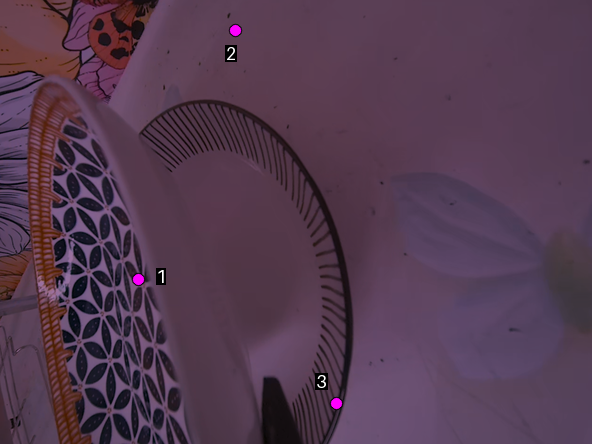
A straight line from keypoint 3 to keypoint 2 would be 8.1 inches long.
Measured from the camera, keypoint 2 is 8.0 inches away.
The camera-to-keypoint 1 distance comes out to 5.9 inches.
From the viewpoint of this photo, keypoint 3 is 5.1 inches away.
